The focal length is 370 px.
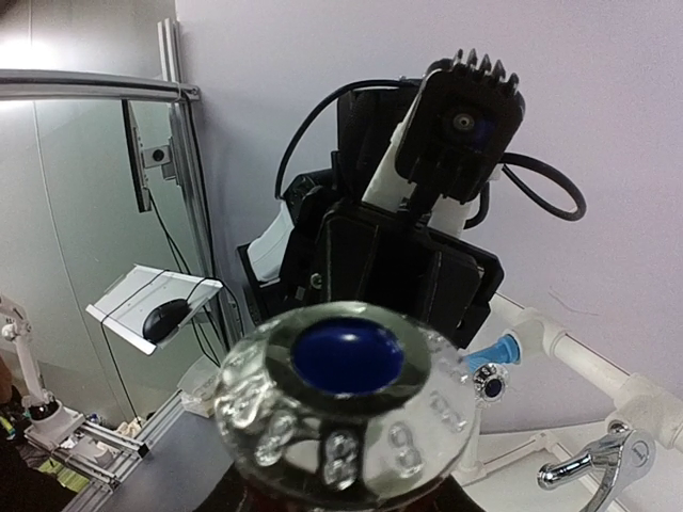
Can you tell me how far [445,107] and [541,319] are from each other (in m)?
0.279

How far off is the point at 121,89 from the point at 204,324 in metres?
0.526

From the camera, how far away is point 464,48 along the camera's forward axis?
495 millimetres

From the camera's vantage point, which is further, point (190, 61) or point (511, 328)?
point (190, 61)

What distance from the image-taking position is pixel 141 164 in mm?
606

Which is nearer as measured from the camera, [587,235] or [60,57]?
[587,235]

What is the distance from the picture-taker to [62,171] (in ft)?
4.009

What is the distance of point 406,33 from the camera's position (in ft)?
1.681

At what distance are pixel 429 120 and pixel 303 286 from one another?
10.5 centimetres

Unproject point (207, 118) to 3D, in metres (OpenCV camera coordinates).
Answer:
(-0.245, -0.268, 0.653)

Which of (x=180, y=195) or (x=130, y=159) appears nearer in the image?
(x=130, y=159)

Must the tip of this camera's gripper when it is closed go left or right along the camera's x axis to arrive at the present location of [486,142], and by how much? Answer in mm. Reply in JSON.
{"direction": "right", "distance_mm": 54}

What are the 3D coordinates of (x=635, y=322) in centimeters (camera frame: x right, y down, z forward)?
(57.3, 12.5, 52.8)

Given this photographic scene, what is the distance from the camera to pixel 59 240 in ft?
4.406

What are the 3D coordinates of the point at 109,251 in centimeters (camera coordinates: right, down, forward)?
(-86.8, -2.2, 124.4)

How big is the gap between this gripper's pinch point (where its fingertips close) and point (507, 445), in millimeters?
688

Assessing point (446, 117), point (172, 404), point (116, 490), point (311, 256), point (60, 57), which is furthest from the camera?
point (60, 57)

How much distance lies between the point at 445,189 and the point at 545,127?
1.620ft

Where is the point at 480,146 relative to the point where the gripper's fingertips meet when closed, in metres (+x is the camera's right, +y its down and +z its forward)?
(0.052, -0.092, 0.031)

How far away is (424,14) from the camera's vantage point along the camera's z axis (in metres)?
0.494

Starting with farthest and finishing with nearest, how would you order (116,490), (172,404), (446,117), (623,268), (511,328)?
(172,404) → (116,490) → (623,268) → (511,328) → (446,117)

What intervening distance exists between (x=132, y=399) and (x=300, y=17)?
5.646 ft

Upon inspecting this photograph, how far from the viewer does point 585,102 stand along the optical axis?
46.1 centimetres

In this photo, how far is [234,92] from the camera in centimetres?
62.2

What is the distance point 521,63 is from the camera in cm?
47.5

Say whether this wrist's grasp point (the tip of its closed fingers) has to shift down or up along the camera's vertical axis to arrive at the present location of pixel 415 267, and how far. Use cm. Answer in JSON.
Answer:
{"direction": "up", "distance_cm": 4.7}

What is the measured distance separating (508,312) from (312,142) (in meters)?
0.424
